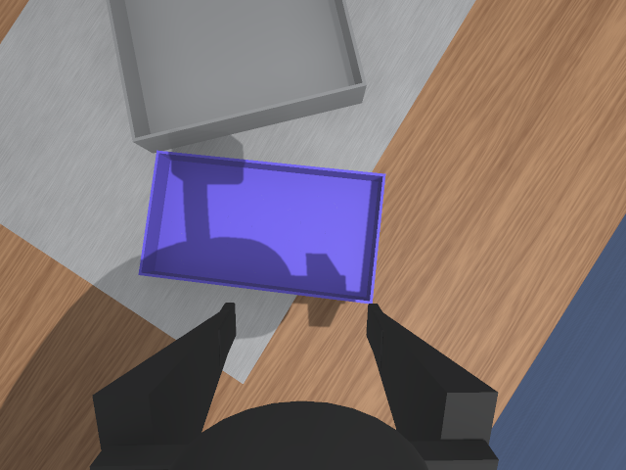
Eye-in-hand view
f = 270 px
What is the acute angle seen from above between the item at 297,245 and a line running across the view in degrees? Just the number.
7
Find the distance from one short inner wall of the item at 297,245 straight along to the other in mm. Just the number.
156
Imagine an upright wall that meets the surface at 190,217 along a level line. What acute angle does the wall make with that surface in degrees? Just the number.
90
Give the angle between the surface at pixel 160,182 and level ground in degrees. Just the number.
90
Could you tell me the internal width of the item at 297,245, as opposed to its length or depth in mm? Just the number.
83
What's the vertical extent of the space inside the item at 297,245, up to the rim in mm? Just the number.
14
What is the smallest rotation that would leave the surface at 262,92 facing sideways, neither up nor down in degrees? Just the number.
90
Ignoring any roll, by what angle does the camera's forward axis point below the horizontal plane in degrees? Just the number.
86
